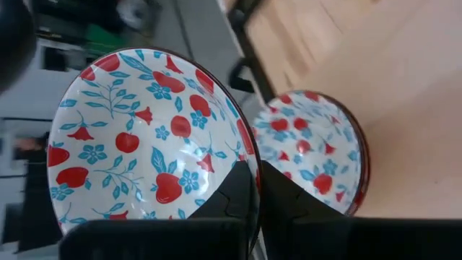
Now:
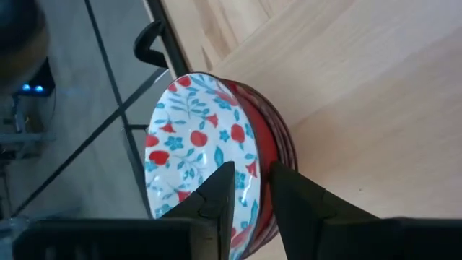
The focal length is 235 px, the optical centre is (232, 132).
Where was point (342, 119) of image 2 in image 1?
[409, 119]
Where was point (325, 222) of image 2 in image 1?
on the gripper
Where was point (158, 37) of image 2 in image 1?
[246, 67]
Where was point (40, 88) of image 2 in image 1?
hidden
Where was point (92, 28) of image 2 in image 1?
hidden
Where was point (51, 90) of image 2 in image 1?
hidden
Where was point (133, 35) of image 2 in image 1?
[224, 69]
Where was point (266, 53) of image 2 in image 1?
[336, 70]
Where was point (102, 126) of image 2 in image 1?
hidden
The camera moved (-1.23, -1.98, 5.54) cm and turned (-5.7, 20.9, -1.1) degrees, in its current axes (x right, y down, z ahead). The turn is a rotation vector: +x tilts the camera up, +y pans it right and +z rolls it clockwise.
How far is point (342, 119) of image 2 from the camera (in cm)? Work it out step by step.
In image 1: (409, 119)
Lens distortion: small
Without the rotation = (409, 119) rotated by (5.7, -20.9, 1.1) degrees = (301, 101)
Disparity in x = 301 - 342 = -41 px
Pixels from centre = 301 - 232 = 69 px
Depth = (focal length × move right - pixels from centre × move ahead) / disparity = (235 × (-1.23) - 69 × 5.54) / (-41) = (-289.05 - 382.26) / (-41) = -671.31 / (-41) = 16.4 cm
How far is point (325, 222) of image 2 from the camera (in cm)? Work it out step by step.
In image 1: it moves with the camera, so can't triangulate
Depth ≈ 5.7 cm
